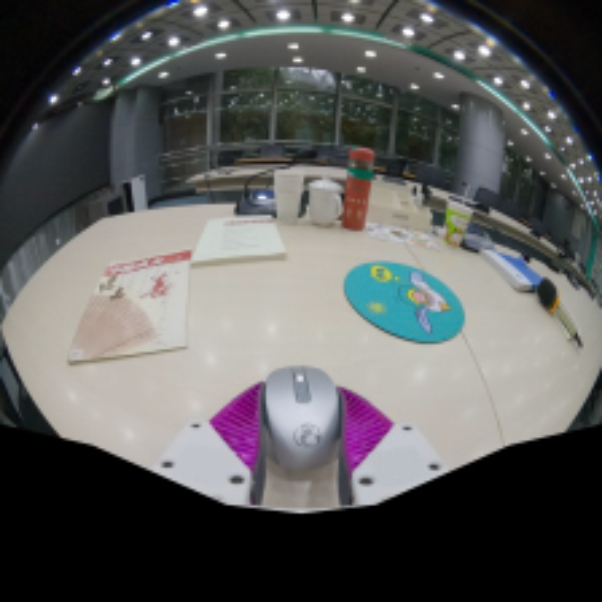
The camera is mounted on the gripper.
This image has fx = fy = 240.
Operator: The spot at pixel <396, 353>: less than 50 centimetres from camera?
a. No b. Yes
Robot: b
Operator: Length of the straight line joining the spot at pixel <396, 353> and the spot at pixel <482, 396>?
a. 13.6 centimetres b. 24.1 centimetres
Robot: a
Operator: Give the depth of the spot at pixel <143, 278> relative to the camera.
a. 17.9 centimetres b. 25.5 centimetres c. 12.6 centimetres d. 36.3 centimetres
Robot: d
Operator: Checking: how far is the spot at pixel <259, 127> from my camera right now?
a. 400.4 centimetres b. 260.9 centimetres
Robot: a
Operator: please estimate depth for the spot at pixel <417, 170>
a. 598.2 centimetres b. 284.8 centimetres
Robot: b
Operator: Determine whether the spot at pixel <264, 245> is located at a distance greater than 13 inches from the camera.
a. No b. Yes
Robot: b
